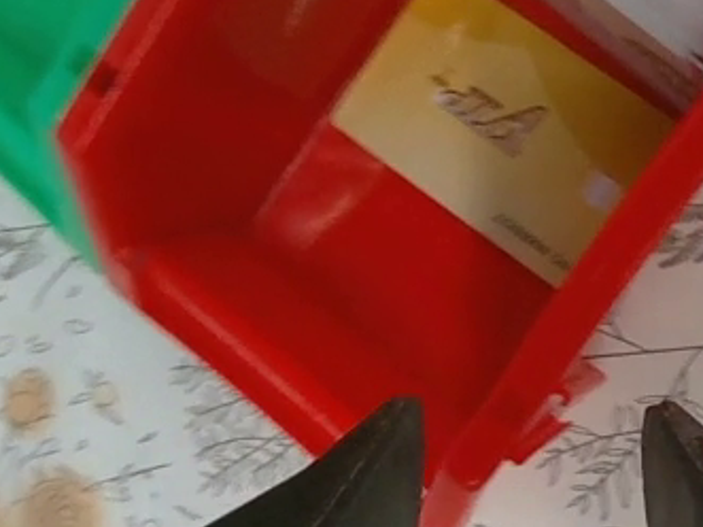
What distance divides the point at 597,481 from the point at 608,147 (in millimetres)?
90

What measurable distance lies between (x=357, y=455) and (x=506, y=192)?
147 mm

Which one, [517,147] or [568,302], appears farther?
[517,147]

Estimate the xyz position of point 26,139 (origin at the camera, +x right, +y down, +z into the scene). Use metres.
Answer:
(-0.084, -0.033, 0.268)

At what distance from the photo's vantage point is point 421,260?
0.259 metres

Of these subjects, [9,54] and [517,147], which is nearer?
[517,147]

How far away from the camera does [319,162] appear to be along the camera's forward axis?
0.895 ft

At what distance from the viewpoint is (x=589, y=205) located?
0.239m

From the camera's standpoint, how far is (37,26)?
1.058 feet

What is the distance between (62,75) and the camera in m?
0.218

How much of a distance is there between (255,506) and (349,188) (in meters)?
0.175

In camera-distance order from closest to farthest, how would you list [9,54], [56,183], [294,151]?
1. [56,183]
2. [294,151]
3. [9,54]

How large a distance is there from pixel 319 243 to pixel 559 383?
0.115m

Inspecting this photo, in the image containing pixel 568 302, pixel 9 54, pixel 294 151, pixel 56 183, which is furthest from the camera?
pixel 9 54

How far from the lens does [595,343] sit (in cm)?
24.1

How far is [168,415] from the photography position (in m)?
0.298

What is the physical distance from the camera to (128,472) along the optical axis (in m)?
0.303

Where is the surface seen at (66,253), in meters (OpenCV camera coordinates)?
(-0.088, -0.002, 0.317)

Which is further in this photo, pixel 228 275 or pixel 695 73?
pixel 228 275

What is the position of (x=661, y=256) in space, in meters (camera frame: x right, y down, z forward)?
(0.082, -0.002, 0.235)

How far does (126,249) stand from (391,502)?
5.78 inches

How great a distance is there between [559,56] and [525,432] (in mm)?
116

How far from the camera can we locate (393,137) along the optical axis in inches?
10.35
